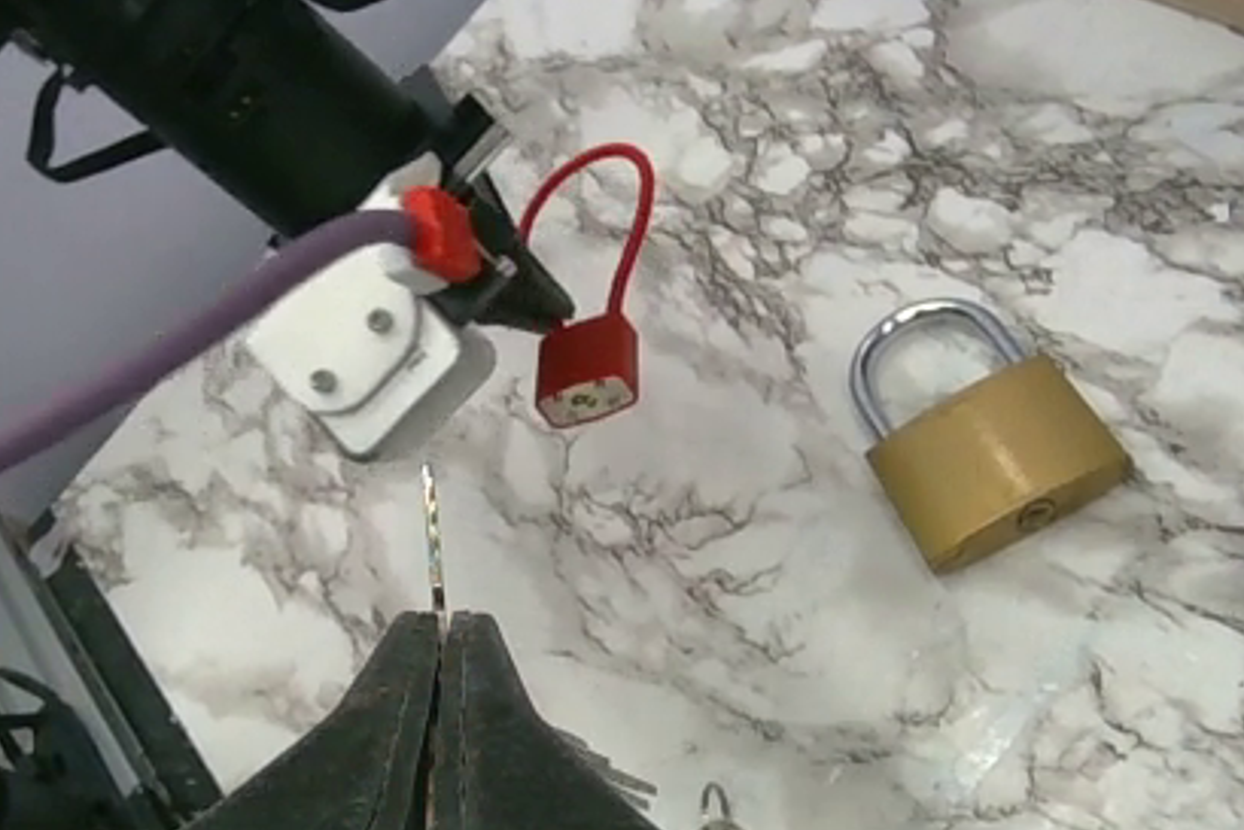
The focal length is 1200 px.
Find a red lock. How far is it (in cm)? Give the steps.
Location: (588, 357)
Edge pixels: (587, 320), (587, 421)
Size in the image = 421 − 320 = 101 px
Actual size ≈ 3.4 cm
Distance from the camera = focal length × actual size / size in the image = 1200 × 3.4 / 101 = 40.4 cm
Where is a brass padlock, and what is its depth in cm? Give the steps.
Location: (1014, 454)
Edge pixels: (877, 472), (1060, 369)
Size in the image = √((1060 − 877)² + (472 − 369)²) = 210 px
Actual size ≈ 6.5 cm
Distance from the camera = focal length × actual size / size in the image = 1200 × 6.5 / 210 = 37.1 cm
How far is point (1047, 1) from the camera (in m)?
0.477
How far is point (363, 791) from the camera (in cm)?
9.0
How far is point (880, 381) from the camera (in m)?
0.432
